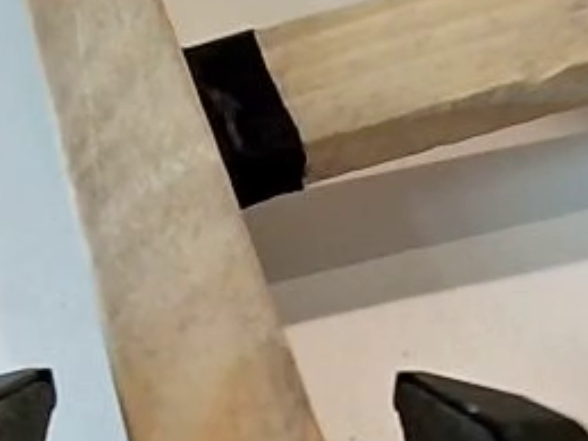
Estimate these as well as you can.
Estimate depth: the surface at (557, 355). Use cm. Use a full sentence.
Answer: From the viewpoint of this photo, the surface at (557, 355) is 12.0cm away.
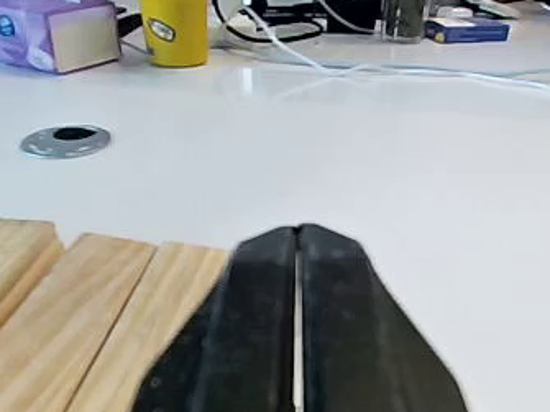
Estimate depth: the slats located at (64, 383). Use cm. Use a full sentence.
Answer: From the viewpoint of this photo, the slats located at (64, 383) is 14.2cm away.
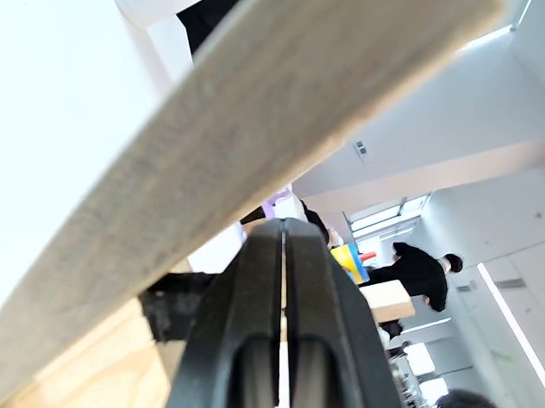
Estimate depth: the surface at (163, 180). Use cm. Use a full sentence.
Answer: From the viewpoint of this photo, the surface at (163, 180) is 6.2cm away.
